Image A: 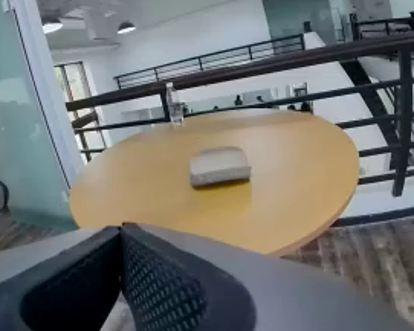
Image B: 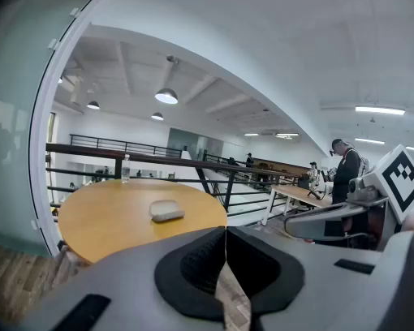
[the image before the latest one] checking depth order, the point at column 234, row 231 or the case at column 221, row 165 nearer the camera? point at column 234, row 231
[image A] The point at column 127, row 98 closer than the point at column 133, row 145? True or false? false
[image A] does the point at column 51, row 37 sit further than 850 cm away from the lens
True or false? false
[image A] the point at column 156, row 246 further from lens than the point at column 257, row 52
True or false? false
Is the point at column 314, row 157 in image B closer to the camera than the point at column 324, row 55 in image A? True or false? false
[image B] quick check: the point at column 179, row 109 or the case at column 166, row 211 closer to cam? case at column 166, row 211
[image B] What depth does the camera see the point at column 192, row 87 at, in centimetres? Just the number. 453.6
